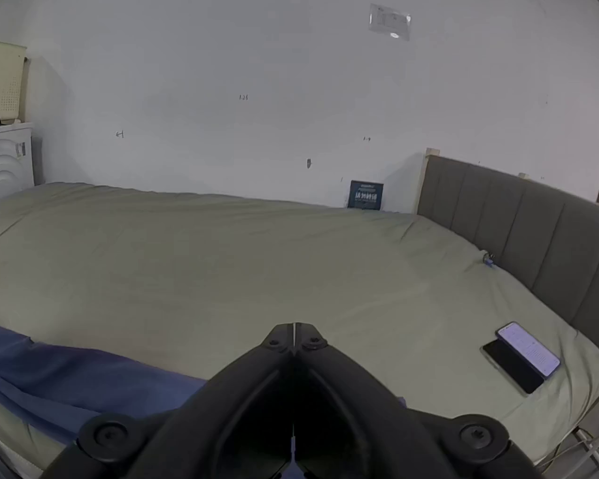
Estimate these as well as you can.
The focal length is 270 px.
What is the depth value of the point at (x=222, y=350)? about 37.9 cm
So which is further, the point at (x=99, y=274) or the point at (x=158, y=195)? the point at (x=158, y=195)
How far from the camera would you say the point at (x=72, y=275) is? about 44.2 cm
What distance is the point at (x=370, y=141) from the camera at? about 121.5 cm
Which is closer to where the photo was taken from, the point at (x=319, y=57) or the point at (x=343, y=330)? the point at (x=343, y=330)
Judging from the image, how far is the point at (x=222, y=350) from the point at (x=319, y=57)? about 122.4 cm
how far the point at (x=99, y=274) from the point at (x=370, y=141) about 121.4 cm
